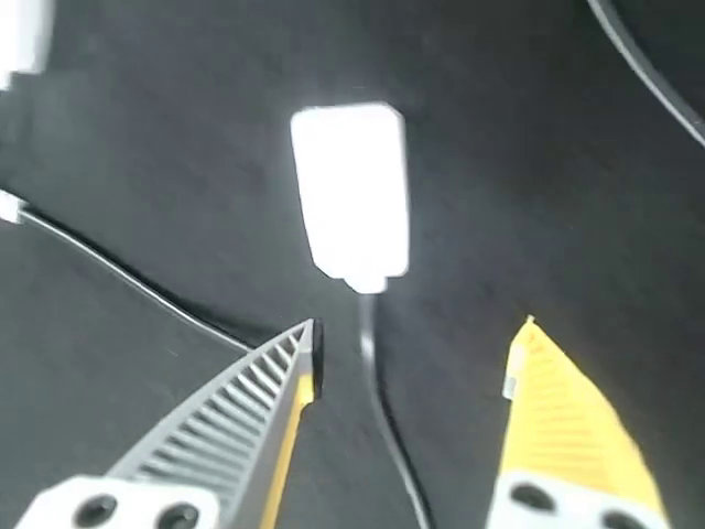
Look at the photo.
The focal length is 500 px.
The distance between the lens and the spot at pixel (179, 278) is 19 cm.
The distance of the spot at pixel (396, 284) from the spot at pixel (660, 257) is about 8 cm.
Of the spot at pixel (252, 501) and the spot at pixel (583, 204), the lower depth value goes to the spot at pixel (252, 501).
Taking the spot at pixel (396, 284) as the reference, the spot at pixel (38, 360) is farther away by 4 cm.
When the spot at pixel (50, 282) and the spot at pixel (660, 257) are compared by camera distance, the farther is the spot at pixel (50, 282).
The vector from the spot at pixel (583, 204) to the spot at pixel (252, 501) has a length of 13 cm.
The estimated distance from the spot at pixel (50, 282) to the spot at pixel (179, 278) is 6 cm.
